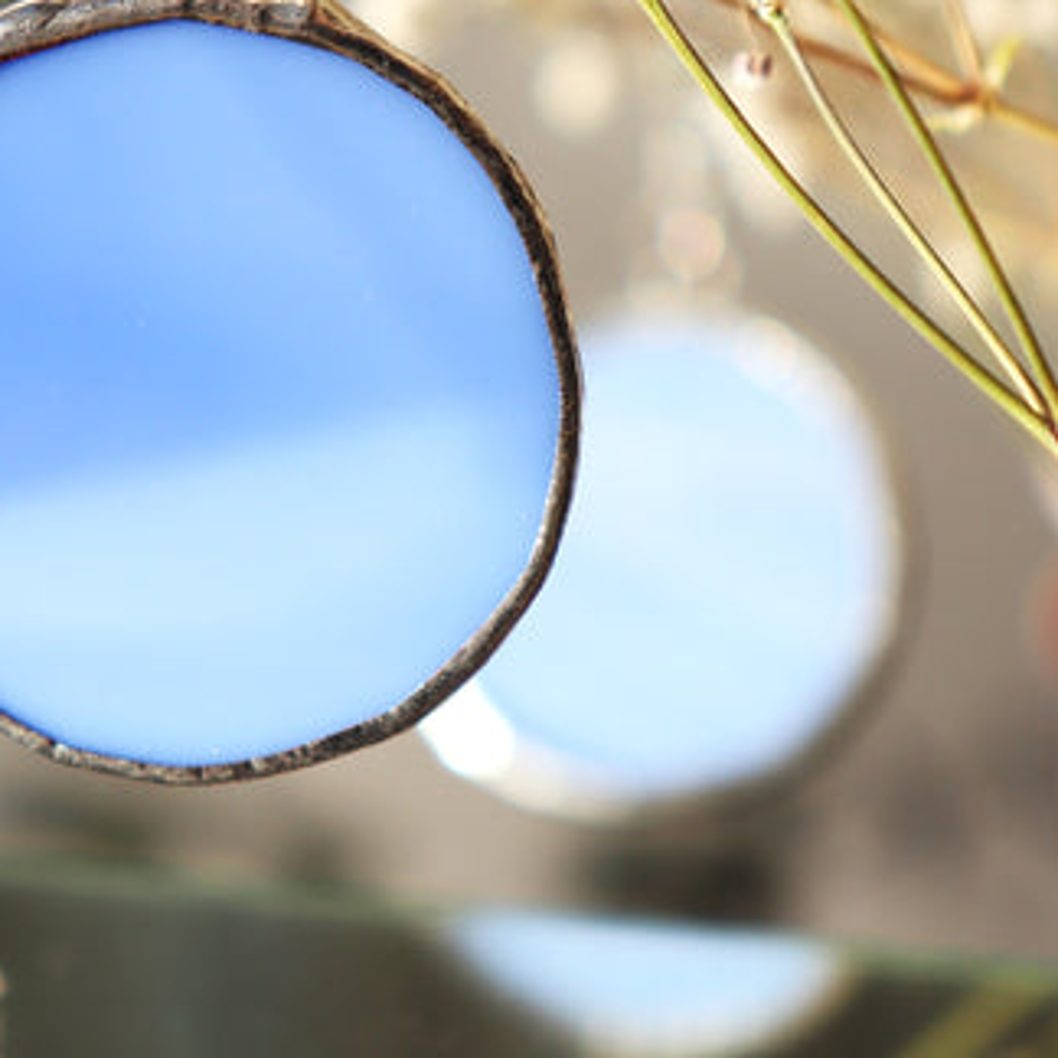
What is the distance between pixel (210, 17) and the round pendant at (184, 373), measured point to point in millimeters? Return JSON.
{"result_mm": 16}
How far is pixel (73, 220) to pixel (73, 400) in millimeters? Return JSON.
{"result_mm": 8}
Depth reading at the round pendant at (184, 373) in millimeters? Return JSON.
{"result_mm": 174}
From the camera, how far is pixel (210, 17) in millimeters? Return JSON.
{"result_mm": 167}
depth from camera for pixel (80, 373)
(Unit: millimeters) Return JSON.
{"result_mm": 174}
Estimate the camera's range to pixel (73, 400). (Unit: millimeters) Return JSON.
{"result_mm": 175}
